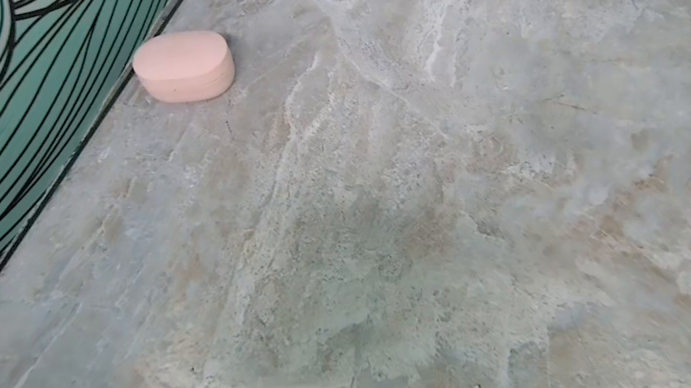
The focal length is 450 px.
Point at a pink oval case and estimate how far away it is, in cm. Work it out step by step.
Position in the image: (184, 67)
Opposite edges: (134, 71), (233, 63)
Size in the image = √((233 - 134)² + (71 - 63)²) = 99 px
Physical size ≈ 5.9 cm
Distance = focal length · physical size / size in the image = 450 · 5.9 / 99 = 26.8 cm
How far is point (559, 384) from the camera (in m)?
0.21
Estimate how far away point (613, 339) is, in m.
0.21
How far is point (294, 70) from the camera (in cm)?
30.9
